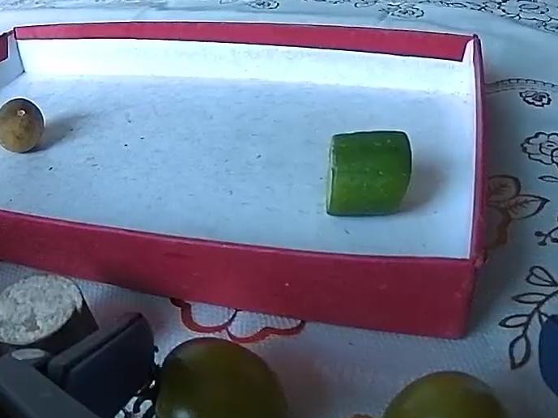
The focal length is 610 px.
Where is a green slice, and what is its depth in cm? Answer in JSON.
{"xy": [370, 165], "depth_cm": 21.9}
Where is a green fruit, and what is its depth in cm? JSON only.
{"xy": [222, 407], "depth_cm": 13.9}
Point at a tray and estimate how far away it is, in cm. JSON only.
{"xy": [176, 172], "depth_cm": 26.6}
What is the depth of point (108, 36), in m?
0.356
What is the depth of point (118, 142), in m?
0.291
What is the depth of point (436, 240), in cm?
22.3
